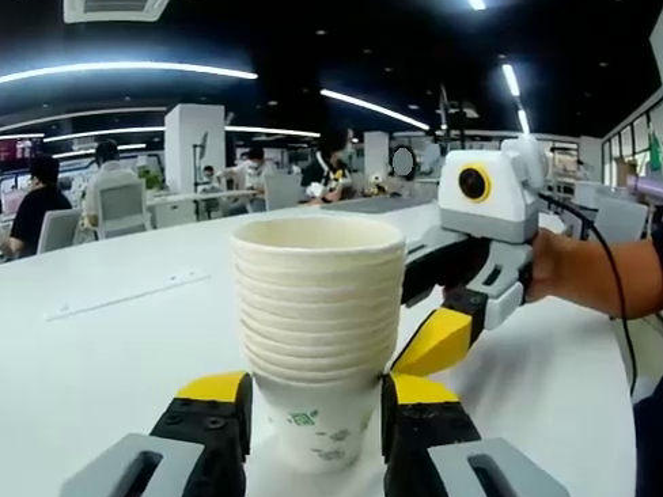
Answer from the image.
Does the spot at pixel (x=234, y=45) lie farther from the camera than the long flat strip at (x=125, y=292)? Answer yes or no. yes
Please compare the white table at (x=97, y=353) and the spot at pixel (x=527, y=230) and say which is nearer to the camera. the spot at pixel (x=527, y=230)
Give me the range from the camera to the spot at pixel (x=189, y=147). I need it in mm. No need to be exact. 4993 mm
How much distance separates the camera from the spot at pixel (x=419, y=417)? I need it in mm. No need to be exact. 76 mm
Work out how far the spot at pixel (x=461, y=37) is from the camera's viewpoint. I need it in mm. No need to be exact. 2512 mm
